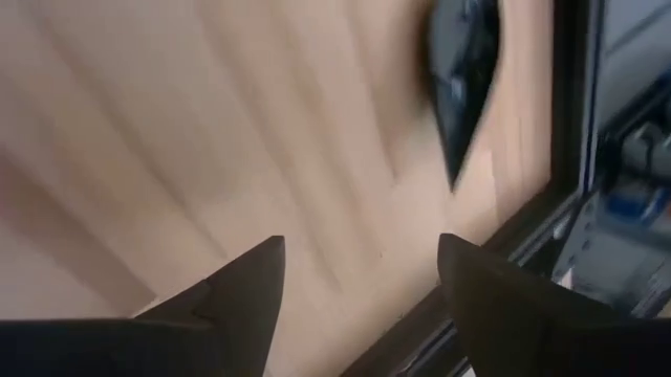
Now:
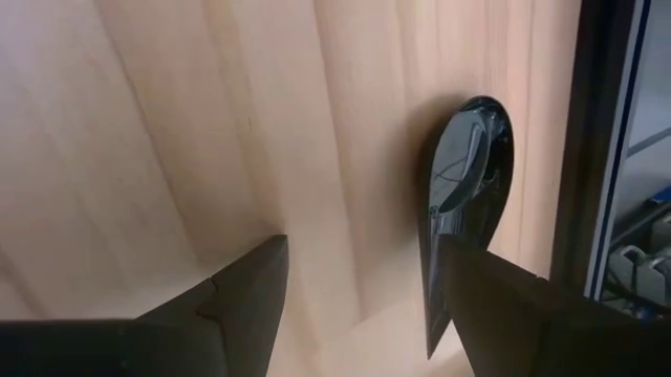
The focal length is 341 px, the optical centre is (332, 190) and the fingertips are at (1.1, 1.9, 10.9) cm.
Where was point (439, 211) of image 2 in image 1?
[445, 78]
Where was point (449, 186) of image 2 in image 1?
[450, 55]
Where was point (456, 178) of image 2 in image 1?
[455, 46]
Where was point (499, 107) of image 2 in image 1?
out of view
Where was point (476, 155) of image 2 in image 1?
[471, 24]
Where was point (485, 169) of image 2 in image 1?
[480, 33]
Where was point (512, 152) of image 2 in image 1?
[501, 19]
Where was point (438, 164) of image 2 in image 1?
[438, 37]
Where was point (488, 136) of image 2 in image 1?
[479, 6]
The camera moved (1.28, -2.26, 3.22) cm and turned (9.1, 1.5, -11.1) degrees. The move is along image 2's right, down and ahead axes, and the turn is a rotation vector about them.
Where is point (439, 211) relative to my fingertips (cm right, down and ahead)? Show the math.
Match in image 1: (445, 78)
Lens distortion: small
Without the rotation = (445, 78) rotated by (-9.1, -1.5, 11.1) degrees = (445, 158)
Parallax in y = 158 − 211 = -53 px
Pixels from centre = 158 − 190 = -32 px
Depth = (focal length × move down − pixels from centre × move ahead) ÷ parallax = (341 × (-2.26) − (-32) × 3.22) ÷ (-53) = (-770.66 − (-103.04)) ÷ (-53) = -667.62 ÷ (-53) = 12.6 cm
Right of the camera = (x − centre x) × depth ÷ focal length = (439 − 332) × 12.6 ÷ 341 = 4.0 cm
Down from the camera = (y − centre y) × depth ÷ focal length = (211 − 190) × 12.6 ÷ 341 = 0.8 cm
From the fingertips = (right, down, depth) − fingertips = (4.0, 0.8, 12.6) − (1.1, 1.9, 10.9) = (2.9, -1.1, 1.7) cm
Is that point where the fingertips would close? no
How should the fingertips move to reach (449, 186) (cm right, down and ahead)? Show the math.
Match in image 1: (450, 55)
Lens distortion: small
Without the rotation = (450, 55) rotated by (-9.1, -1.5, 11.1) degrees = (453, 138)
Parallax in y = 138 − 186 = -48 px
Pixels from centre = 138 − 190 = -52 px
Depth = (focal length × move down − pixels from centre × move ahead) ÷ parallax = (341 × (-2.26) − (-52) × 3.22) ÷ (-48) = (-770.66 − (-167.44)) ÷ (-48) = -603.22 ÷ (-48) = 12.6 cm
Right of the camera = (x − centre x) × depth ÷ focal length = (449 − 332) × 12.6 ÷ 341 = 4.3 cm
Down from the camera = (y − centre y) × depth ÷ focal length = (186 − 190) × 12.6 ÷ 341 = -0.1 cm
From the fingertips = (right, down, depth) − fingertips = (4.3, -0.1, 12.6) − (1.1, 1.9, 10.9) = (3.2, -2.0, 1.7) cm
Is that point where the fingertips would close? no
